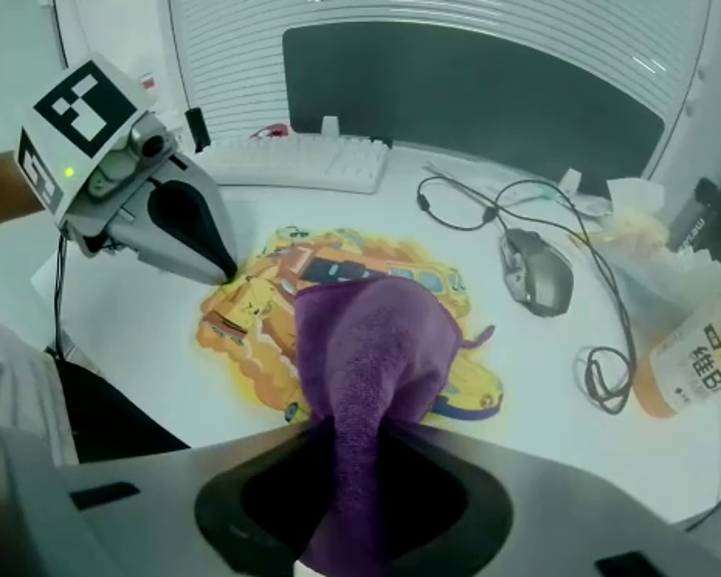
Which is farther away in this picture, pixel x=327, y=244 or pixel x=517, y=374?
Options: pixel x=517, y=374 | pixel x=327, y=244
pixel x=327, y=244
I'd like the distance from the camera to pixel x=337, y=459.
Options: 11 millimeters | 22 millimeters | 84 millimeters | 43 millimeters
84 millimeters
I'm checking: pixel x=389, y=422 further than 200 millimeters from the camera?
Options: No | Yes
No
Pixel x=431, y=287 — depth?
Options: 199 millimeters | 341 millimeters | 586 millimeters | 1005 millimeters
199 millimeters
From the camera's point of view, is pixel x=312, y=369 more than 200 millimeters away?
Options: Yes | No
No
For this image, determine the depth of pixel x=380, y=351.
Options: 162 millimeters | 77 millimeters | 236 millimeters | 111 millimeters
111 millimeters
